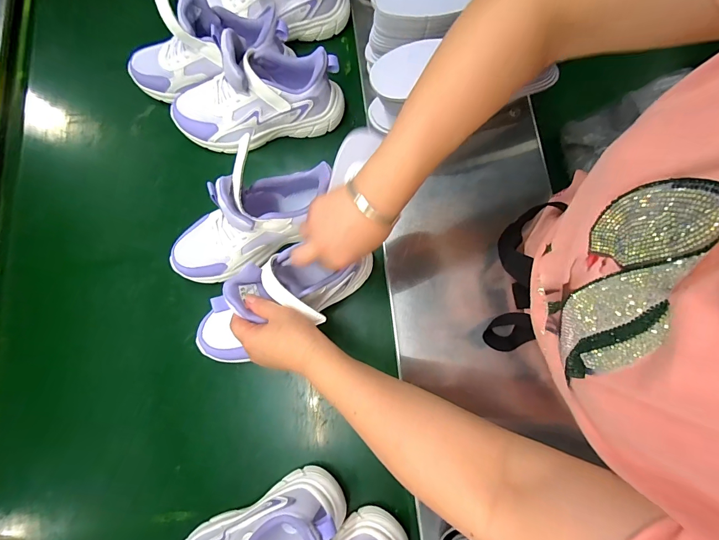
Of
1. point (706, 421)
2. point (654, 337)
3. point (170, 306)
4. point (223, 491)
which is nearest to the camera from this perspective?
point (706, 421)

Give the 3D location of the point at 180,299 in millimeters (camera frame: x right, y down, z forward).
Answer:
(-252, 41, 503)

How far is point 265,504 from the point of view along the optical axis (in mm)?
399

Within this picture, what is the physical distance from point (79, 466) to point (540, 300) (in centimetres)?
57.0

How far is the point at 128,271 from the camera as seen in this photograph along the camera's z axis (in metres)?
0.52

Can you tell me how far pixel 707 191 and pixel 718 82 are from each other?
53 mm

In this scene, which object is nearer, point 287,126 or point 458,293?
point 287,126

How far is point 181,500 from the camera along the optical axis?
44.6 cm

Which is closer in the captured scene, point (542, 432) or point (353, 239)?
point (353, 239)

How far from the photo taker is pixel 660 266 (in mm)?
191

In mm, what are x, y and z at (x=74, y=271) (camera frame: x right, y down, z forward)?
(-418, 2, 526)

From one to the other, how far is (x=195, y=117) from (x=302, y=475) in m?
0.50

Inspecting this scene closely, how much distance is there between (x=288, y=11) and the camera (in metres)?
0.54

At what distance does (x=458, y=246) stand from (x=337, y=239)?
0.44 metres

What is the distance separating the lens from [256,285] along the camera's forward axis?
40.3 centimetres

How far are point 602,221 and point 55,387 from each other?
25.35 inches

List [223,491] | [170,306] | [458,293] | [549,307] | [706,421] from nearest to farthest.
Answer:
[706,421] → [549,307] → [223,491] → [170,306] → [458,293]

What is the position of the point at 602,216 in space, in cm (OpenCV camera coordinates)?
(15.3, -3.4, 22.6)

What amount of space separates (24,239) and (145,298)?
214mm

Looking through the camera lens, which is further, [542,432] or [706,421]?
[542,432]

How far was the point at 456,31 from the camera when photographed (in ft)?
0.86

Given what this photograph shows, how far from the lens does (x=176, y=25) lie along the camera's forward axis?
1.469ft

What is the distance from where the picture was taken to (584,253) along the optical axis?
0.24 m
